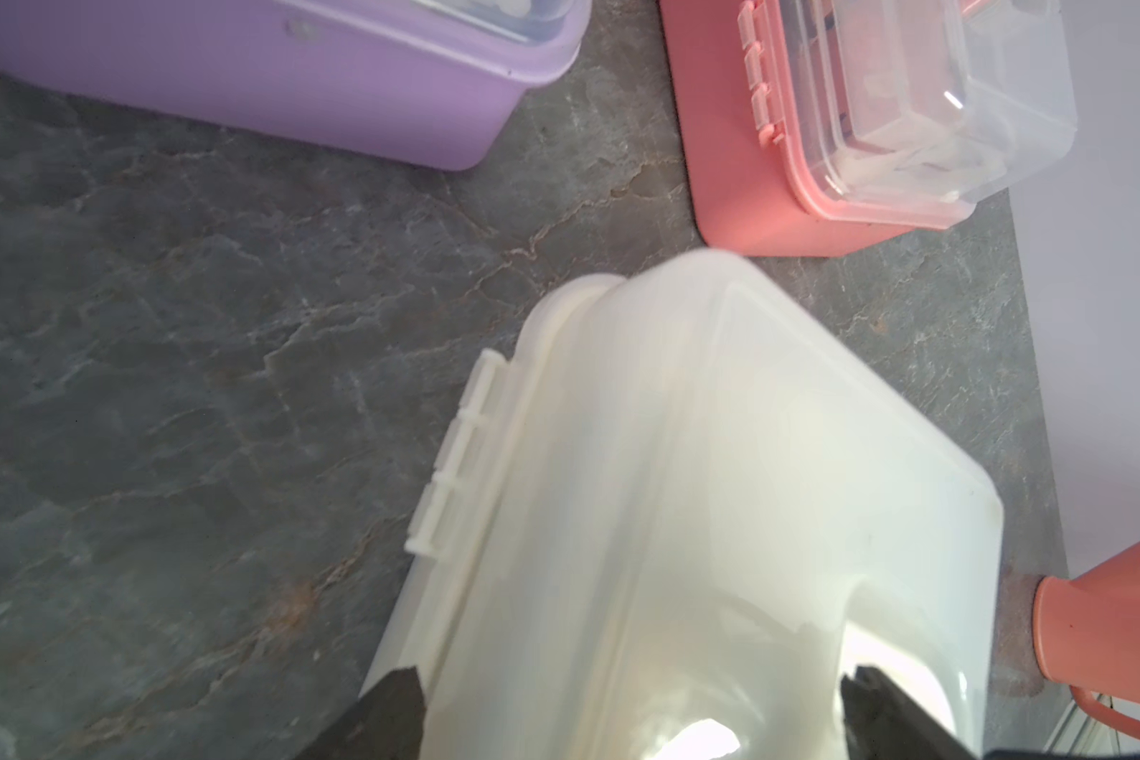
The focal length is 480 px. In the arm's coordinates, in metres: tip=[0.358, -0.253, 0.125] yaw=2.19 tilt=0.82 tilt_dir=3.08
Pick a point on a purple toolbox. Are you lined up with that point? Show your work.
Purple toolbox: pixel (263, 74)
Where the gripper would land if lowered vertically: (622, 698)
Offset right in the picture ≈ -0.072 m
Offset up in the picture ≈ 0.144 m
Picture right, in the arm's axes = (cos(yaw), sin(yaw)) = (cos(2.19), sin(2.19)) = (-0.580, 0.814)
Picture up, in the arm's axes = (-sin(yaw), cos(yaw)) = (-0.814, -0.580)
Move = offset right × picture right + offset up × picture up = -0.072 × (-0.580, 0.814) + 0.144 × (-0.814, -0.580) = (-0.075, -0.142) m
New position = tip + move = (0.358, -0.253) + (-0.075, -0.142) = (0.283, -0.395) m
Distance to move = √((-0.075)² + (-0.142)²) = 0.161 m
Lined up (within 0.02 m)? 0.161 ≥ 0.02, so no
